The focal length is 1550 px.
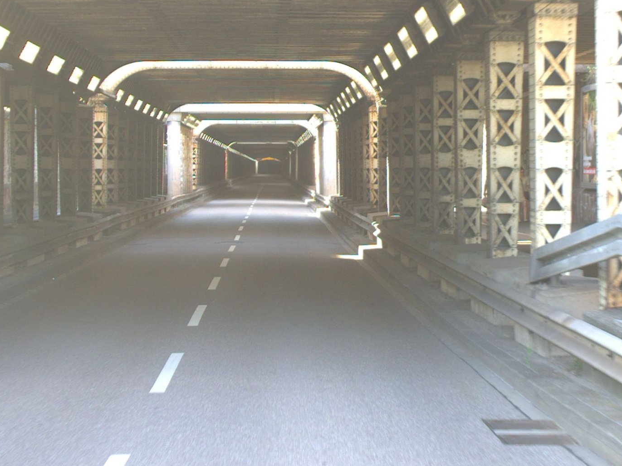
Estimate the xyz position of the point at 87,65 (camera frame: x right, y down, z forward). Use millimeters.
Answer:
(-4963, -3719, 34613)

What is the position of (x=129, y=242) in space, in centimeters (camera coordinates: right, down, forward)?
(-453, 23, 3890)

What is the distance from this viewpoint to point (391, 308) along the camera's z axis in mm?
21572

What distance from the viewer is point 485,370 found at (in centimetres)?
1456

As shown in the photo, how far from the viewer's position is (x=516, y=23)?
1983 centimetres

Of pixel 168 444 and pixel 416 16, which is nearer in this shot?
pixel 168 444

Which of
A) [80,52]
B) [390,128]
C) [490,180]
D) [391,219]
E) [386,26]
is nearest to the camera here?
[490,180]

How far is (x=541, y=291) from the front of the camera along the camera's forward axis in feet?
49.3

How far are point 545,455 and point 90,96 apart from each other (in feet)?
92.5

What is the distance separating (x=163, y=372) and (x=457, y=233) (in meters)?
13.4

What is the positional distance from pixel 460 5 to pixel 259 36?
36.8 ft

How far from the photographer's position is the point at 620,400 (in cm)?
1120

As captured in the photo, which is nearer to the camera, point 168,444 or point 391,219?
point 168,444

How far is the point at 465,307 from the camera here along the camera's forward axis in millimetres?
19997

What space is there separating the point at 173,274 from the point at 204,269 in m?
1.31

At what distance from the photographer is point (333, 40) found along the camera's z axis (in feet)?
111

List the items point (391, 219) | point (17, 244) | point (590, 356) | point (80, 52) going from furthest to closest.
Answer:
point (391, 219), point (80, 52), point (17, 244), point (590, 356)

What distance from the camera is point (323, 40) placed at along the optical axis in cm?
3395

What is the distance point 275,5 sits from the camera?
26654mm

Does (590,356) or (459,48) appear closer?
(590,356)

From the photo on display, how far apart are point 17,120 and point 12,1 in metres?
2.66

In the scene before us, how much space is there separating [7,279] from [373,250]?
1299cm

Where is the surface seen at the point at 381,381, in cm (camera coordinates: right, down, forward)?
(62, 128, 1358)
